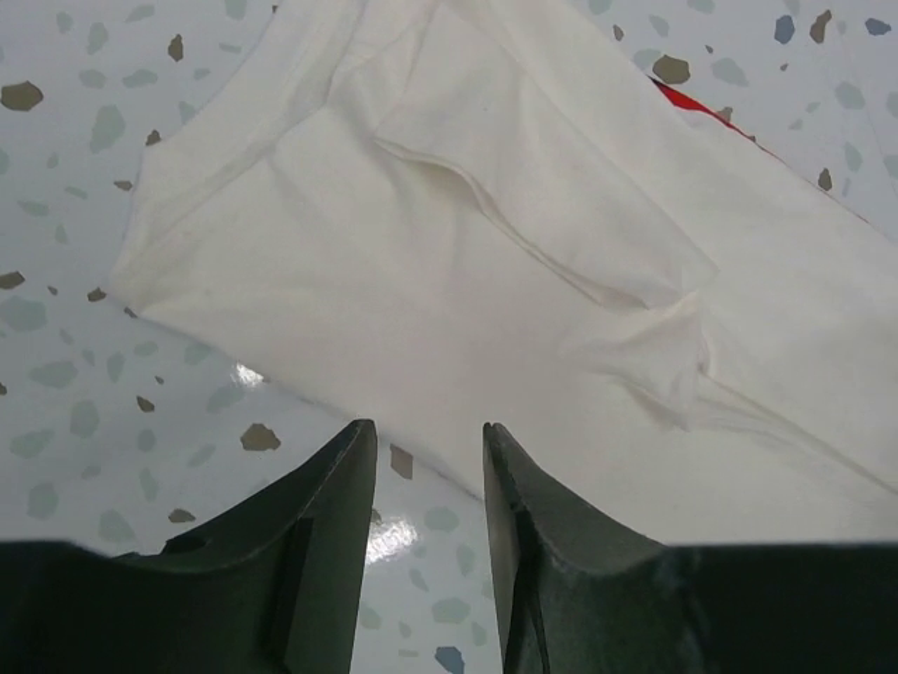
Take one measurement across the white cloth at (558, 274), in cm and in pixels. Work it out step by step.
Physical size ≈ 23.6 cm
Edges: (452, 475), (656, 91)
Apparent size = √((656 − 452)² + (475 − 91)²) = 435 px
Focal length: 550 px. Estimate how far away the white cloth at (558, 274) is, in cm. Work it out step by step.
Depth = focal length × physical size ÷ apparent size = 550 × 23.6 ÷ 435 = 29.8 cm
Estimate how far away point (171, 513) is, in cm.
27.7
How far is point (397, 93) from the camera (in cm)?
28.2
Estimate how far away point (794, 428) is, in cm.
31.1
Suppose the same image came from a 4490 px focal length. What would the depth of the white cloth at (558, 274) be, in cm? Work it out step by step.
Depth = focal length × physical size ÷ apparent size = 4490 × 23.6 ÷ 435 = 243.6 cm
